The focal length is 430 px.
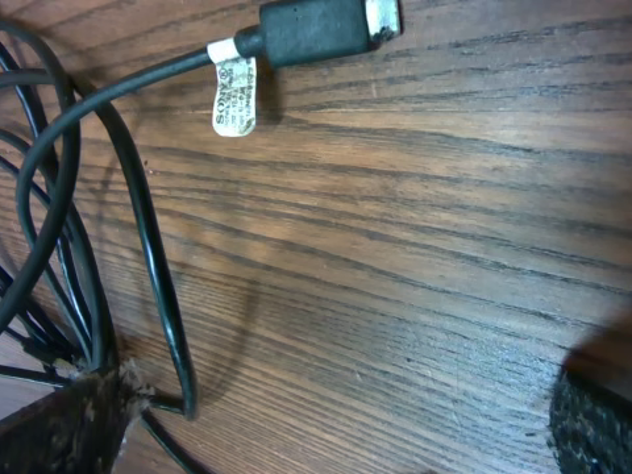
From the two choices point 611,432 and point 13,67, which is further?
point 13,67

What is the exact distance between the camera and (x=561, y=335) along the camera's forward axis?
0.09 m

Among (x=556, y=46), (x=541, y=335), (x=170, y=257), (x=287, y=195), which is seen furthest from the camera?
(x=170, y=257)

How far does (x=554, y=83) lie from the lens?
7.3 centimetres

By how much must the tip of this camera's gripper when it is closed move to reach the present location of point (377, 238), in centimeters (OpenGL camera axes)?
(0.9, 3.4, -1.1)

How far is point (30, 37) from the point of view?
0.470 feet

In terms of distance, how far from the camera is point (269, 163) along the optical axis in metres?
0.12

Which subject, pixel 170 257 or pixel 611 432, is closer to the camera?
pixel 611 432

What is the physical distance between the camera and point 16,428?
0.07m

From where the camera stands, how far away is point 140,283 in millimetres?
175

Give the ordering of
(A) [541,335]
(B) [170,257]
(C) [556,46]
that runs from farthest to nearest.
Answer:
1. (B) [170,257]
2. (A) [541,335]
3. (C) [556,46]

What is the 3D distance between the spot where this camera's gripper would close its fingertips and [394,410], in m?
0.04

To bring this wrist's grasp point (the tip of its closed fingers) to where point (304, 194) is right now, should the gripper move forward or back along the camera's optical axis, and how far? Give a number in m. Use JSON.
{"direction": "forward", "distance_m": 0.018}

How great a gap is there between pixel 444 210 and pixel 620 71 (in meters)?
0.04

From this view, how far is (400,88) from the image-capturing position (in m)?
0.09

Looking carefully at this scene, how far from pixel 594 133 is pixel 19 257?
0.26 m

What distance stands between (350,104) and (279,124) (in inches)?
0.83

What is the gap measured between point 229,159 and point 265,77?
0.089 feet

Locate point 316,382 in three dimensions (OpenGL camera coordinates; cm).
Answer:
(0.1, -4.8, -14.0)

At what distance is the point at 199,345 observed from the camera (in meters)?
0.17

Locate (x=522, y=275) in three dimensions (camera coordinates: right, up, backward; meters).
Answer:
(0.045, -0.008, -0.089)

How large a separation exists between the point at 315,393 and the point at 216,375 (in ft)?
0.16

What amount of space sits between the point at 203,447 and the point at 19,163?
14.9cm

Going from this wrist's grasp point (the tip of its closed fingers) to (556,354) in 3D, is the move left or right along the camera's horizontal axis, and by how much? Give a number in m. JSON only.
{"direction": "right", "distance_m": 0.047}

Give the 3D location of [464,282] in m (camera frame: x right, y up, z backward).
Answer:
(0.035, -0.011, -0.098)

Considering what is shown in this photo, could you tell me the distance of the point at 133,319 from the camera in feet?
0.62

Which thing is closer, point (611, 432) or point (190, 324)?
point (611, 432)
